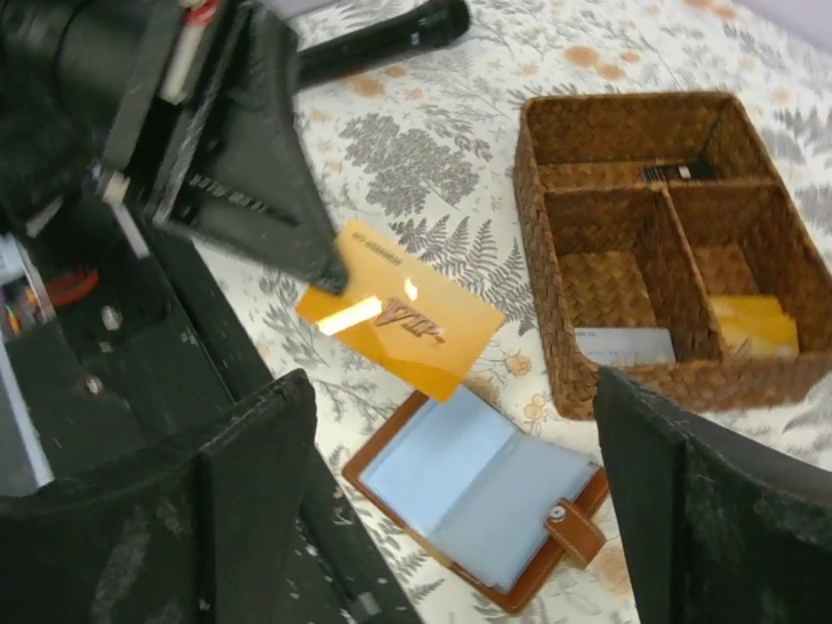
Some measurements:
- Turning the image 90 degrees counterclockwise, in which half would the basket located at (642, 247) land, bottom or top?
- top
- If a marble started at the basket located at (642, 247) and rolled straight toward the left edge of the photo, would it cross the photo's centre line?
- yes
